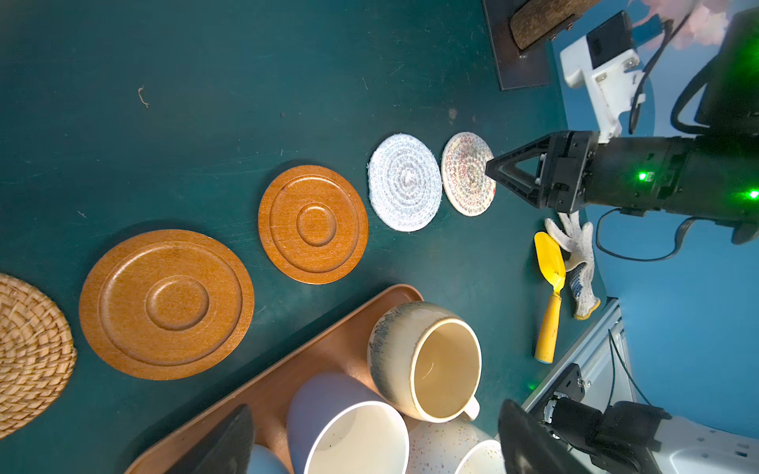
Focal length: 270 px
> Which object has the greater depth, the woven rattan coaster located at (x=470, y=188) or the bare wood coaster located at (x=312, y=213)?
I'd go with the woven rattan coaster.
